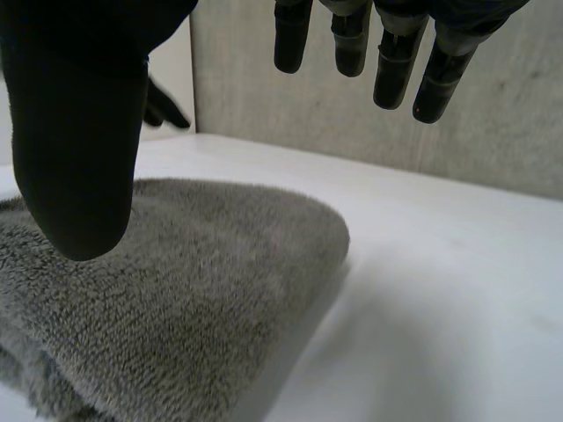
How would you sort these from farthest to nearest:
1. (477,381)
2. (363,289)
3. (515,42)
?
(515,42) > (363,289) > (477,381)

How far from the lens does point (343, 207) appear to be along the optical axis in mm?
424

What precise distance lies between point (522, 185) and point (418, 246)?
0.947 ft

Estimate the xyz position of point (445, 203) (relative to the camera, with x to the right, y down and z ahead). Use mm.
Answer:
(228, -6, 471)

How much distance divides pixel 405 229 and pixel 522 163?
10.65 inches

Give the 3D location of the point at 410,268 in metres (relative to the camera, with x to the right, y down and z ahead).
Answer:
(0.117, 0.054, 0.306)

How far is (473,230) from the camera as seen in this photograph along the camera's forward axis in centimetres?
39.3

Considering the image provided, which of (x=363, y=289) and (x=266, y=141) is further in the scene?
(x=266, y=141)

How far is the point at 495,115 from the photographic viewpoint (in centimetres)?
51.2

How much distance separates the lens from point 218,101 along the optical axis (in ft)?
2.771

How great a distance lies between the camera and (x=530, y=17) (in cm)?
46.0

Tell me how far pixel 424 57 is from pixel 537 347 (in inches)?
18.35

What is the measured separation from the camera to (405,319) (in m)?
0.244

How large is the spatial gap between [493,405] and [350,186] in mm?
339

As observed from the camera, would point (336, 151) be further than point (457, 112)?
Yes

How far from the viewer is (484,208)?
0.459 metres

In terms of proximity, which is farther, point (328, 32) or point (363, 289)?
point (328, 32)

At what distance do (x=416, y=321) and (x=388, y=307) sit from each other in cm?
2.1

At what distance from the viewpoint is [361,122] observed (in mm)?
641

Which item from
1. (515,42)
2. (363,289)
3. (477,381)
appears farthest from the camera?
(515,42)

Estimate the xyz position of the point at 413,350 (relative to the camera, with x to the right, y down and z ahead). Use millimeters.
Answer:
(86, 91, 220)

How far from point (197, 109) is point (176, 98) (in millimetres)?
59

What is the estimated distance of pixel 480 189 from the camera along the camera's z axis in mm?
531
